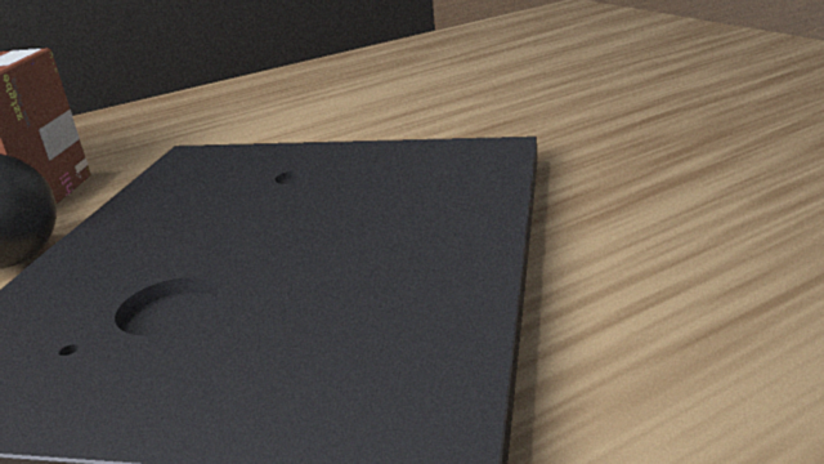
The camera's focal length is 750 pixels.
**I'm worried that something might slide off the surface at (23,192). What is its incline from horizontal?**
around 65°

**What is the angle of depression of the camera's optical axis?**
around 28°

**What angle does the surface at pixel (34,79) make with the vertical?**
around 0°

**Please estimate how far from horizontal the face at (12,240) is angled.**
around 76°

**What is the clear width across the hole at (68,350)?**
around 5mm

